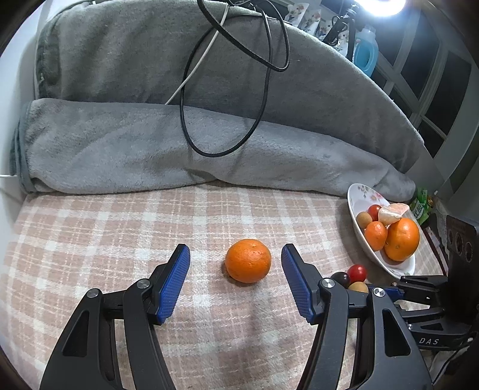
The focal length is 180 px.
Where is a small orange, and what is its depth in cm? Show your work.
Pixel: (248, 259)
Endpoints: (224, 261), (270, 261)
Size in the image = 270 − 224 = 46 px
True size ≈ 3.5 cm
Depth = focal length × true size / size in the image = 180 × 3.5 / 46 = 13.7 cm
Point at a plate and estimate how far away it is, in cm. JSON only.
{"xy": [361, 196], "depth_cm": 25.6}
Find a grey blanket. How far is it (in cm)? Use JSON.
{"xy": [283, 153], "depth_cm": 19.8}
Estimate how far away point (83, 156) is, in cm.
13.4
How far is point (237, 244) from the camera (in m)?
0.138
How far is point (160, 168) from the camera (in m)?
0.170
